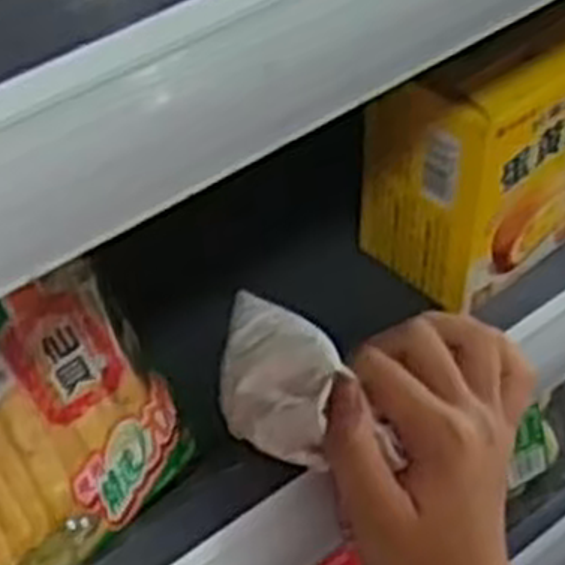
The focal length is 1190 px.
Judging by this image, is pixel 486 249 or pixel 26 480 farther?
pixel 486 249

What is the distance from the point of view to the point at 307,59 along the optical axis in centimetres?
30.9

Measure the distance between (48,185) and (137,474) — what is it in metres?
0.187

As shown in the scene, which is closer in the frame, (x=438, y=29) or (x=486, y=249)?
(x=438, y=29)

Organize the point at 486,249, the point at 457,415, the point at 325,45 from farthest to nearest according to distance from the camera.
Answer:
1. the point at 486,249
2. the point at 457,415
3. the point at 325,45

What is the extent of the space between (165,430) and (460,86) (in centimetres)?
17.5

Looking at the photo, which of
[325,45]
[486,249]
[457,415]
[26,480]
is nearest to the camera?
[325,45]

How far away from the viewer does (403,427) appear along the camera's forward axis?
44.7cm

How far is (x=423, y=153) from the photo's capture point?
49.0 cm

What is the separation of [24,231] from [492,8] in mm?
157

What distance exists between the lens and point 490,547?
456 millimetres

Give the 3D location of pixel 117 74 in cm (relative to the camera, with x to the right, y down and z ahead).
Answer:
(-3.8, -4.7, 27.9)

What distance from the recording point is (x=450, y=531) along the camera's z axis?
0.438m

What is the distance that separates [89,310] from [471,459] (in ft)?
0.503

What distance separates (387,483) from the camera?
43.8 cm

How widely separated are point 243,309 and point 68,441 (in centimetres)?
8.8

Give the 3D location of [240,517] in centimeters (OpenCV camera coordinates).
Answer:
(-1.6, 8.9, 44.8)

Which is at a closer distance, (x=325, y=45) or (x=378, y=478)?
(x=325, y=45)

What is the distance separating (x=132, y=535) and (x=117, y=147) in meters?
0.202

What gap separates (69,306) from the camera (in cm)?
42.7

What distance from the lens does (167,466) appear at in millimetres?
447

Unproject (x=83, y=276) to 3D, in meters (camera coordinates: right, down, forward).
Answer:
(-0.072, -0.002, 0.433)

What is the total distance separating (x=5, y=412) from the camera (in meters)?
0.406
